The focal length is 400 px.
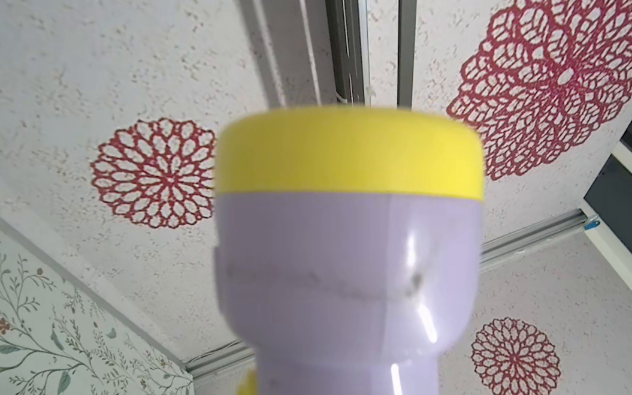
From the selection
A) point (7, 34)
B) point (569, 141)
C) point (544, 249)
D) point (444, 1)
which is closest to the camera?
point (7, 34)

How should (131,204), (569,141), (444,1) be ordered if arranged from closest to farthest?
(444,1), (131,204), (569,141)

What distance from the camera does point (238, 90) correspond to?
1.500 ft

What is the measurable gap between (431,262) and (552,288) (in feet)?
3.00

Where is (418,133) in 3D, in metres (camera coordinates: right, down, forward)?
(0.015, -0.009, 0.061)

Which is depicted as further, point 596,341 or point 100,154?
point 596,341

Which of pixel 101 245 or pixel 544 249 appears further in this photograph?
pixel 544 249

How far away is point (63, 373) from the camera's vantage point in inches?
16.71

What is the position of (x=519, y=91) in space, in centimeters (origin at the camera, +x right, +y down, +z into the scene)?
(28.3, -13.5, 56.3)

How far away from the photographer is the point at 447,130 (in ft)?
0.21

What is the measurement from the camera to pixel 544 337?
75.3 centimetres

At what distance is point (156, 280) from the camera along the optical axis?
61.6cm

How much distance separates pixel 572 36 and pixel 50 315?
694 millimetres

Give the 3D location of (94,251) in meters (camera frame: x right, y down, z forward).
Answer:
(-0.286, 0.070, 0.544)

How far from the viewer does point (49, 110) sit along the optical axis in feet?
1.37

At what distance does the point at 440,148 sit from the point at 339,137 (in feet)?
0.05

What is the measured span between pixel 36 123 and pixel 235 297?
446 mm

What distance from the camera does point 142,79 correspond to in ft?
1.39

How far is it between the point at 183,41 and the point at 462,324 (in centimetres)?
40.7

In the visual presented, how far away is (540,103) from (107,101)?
1.833 feet

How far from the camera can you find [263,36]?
0.43m

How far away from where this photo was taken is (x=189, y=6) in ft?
1.29
